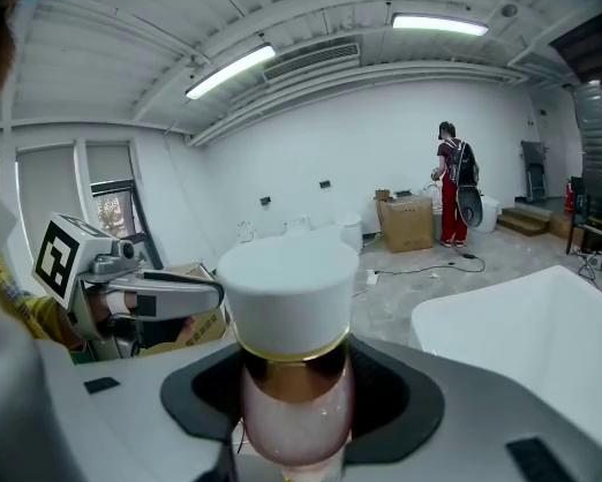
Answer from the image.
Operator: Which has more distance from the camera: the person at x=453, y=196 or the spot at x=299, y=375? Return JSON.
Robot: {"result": "person at x=453, y=196"}
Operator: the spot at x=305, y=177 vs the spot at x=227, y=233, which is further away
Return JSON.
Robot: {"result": "spot at x=227, y=233"}
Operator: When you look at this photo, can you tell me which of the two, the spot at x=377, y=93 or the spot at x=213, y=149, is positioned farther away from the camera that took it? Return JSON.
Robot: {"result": "spot at x=213, y=149"}
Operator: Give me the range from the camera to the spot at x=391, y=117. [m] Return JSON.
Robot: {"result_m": 2.21}
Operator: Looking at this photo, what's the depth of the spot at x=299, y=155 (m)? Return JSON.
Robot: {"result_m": 2.73}
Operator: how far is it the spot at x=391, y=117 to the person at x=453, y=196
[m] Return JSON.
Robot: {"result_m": 1.61}
